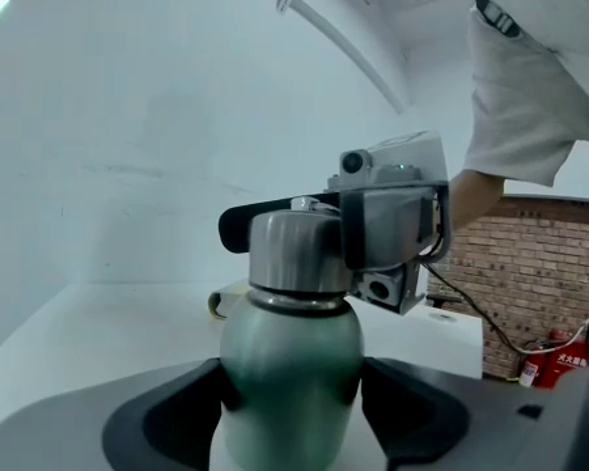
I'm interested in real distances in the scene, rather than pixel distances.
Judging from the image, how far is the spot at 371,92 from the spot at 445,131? 30 inches
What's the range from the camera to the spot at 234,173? 24 inches
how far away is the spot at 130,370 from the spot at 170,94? 26 inches
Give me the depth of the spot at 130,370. 5 inches
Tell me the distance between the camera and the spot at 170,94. 18 inches
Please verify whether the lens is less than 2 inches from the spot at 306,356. nope
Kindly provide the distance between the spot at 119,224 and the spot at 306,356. 22 inches
